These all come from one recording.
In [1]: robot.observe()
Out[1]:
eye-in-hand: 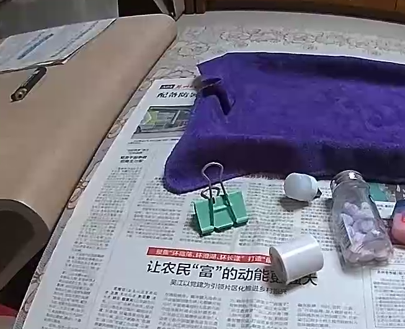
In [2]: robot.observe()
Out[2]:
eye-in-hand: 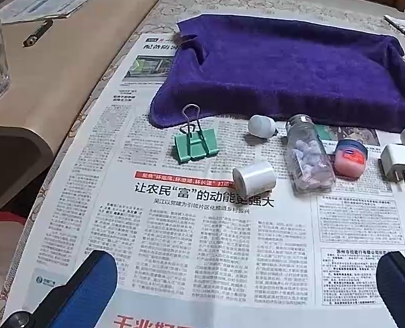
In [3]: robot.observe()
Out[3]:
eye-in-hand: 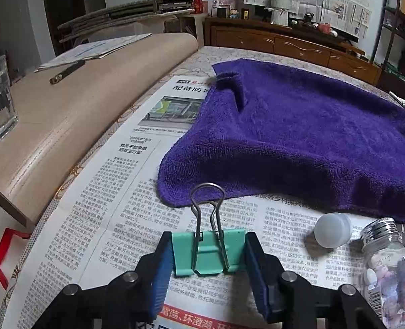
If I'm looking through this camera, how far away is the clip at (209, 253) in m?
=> 0.111 meters.
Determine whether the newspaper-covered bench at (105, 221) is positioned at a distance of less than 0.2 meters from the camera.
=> Yes.
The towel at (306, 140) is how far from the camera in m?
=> 0.187 meters.
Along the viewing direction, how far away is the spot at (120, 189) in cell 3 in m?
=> 0.155 meters.
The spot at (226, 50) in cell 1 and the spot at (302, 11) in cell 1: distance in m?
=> 1.719 meters.
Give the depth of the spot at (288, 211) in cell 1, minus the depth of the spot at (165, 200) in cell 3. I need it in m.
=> 0.177 meters.
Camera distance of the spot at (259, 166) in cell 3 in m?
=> 0.136 meters.
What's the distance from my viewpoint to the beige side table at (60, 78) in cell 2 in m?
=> 0.357 meters.
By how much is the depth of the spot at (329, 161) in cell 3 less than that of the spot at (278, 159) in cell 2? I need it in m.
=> 0.194 meters.
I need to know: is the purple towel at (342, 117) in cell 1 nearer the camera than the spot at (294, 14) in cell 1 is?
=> Yes.
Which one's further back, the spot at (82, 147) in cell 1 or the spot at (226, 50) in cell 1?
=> The spot at (226, 50) in cell 1.
